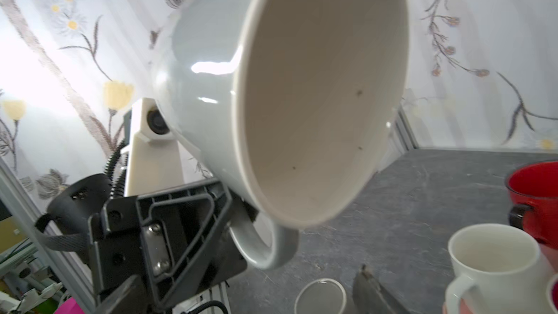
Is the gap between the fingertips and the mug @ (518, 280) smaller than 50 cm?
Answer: yes
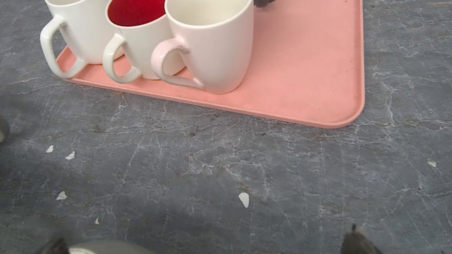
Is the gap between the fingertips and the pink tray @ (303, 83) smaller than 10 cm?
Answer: no
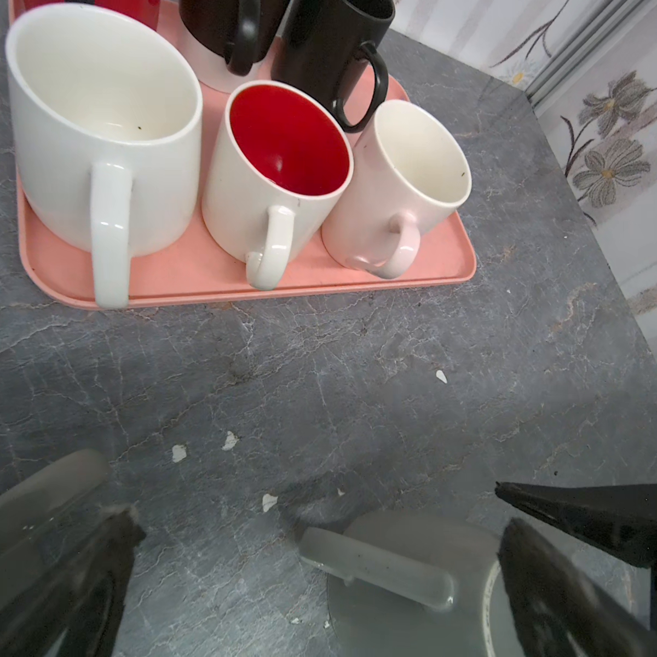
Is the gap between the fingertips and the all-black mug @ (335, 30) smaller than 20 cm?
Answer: no
